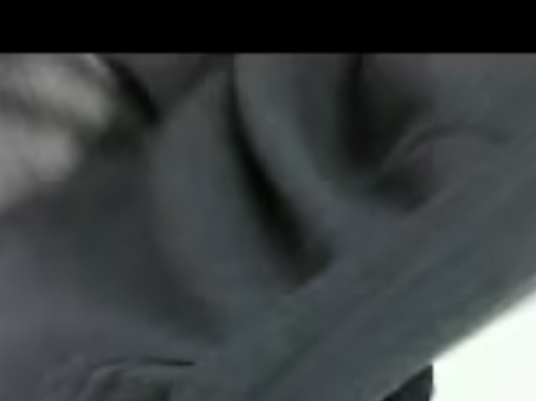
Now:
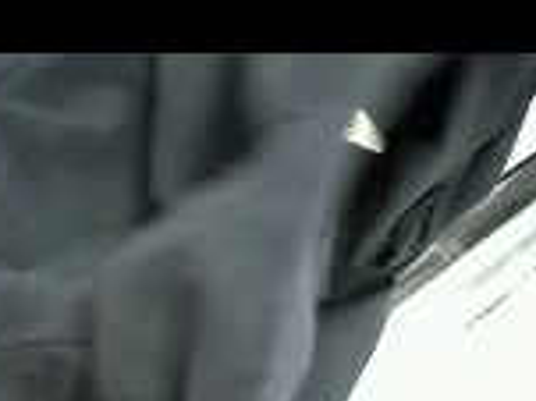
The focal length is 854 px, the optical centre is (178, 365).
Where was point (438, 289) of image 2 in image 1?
out of view
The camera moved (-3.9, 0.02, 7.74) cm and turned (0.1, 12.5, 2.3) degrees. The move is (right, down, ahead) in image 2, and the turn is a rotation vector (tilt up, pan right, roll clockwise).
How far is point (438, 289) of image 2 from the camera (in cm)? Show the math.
Same point in image 1: out of view, so can't triangulate
Depth by eye ≈ 50.4 cm
